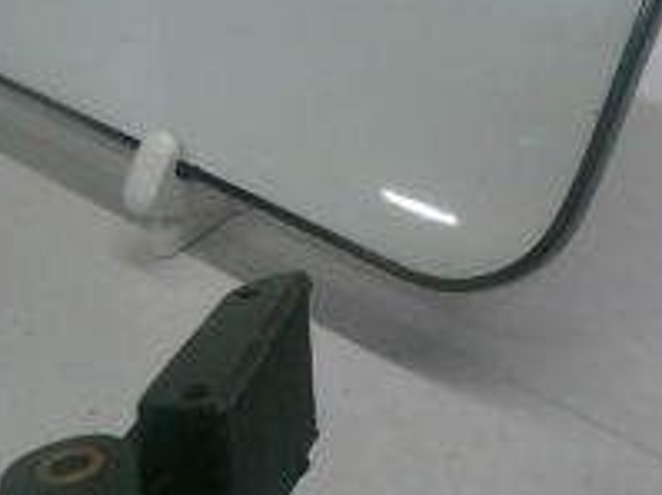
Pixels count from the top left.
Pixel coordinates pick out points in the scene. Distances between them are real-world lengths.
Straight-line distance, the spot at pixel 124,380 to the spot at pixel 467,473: 8.9 cm.
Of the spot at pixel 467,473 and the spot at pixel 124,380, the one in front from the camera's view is the spot at pixel 467,473.
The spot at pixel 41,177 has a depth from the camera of 26.0 cm.
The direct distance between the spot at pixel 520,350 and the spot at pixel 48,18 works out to 17.7 cm.
